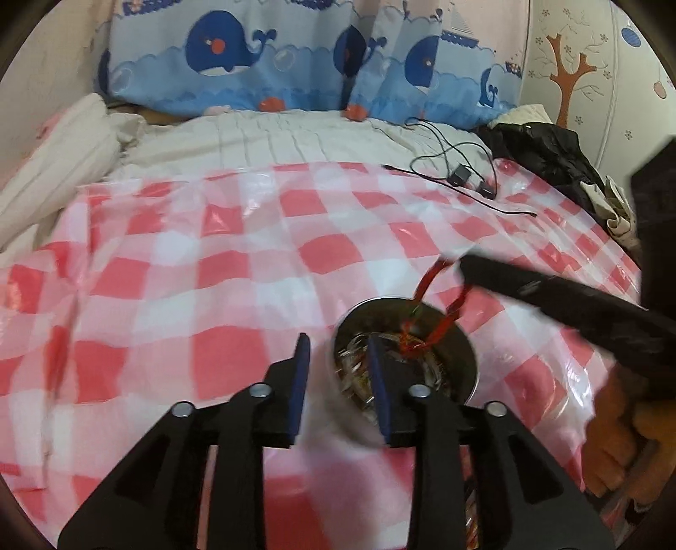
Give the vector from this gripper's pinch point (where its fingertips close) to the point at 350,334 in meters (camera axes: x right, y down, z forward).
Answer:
(0.010, 0.006, 0.046)

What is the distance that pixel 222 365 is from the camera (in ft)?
0.492

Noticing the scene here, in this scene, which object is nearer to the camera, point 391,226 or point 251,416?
point 251,416

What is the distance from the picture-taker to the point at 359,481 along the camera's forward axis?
120mm

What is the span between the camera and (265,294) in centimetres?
21.9

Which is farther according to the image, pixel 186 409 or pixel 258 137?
pixel 258 137

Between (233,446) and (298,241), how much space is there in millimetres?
250

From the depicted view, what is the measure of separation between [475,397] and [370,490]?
0.104 metres

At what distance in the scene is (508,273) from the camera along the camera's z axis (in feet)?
0.335

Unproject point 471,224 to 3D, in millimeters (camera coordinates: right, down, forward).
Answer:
(204, -79, 352)

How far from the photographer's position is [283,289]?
0.752 ft

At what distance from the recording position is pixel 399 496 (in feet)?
0.372

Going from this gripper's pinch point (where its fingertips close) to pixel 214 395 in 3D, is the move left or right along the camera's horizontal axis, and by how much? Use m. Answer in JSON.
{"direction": "left", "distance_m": 0.073}

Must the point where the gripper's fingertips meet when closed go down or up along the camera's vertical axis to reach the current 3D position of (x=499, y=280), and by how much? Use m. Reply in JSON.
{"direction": "up", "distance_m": 0.033}

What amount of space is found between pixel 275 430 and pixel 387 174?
0.466m

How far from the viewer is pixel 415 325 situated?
0.619ft

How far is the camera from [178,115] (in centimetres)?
54.3

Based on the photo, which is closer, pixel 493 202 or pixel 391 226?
pixel 391 226

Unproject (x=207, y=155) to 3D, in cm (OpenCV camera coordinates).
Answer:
(-27.6, -25.7, 46.4)

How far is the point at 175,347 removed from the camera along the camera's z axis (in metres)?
0.154

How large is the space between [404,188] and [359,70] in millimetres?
519

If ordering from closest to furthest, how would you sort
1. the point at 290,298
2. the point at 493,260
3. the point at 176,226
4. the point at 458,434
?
the point at 458,434
the point at 493,260
the point at 290,298
the point at 176,226

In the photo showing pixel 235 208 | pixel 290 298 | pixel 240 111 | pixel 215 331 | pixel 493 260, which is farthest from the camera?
pixel 240 111

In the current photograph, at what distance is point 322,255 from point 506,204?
478mm

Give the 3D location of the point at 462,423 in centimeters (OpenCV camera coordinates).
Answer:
(3.9, 4.6, 6.5)

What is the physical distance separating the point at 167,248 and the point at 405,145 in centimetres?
61.9

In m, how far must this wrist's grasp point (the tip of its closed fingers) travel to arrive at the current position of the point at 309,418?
0.065
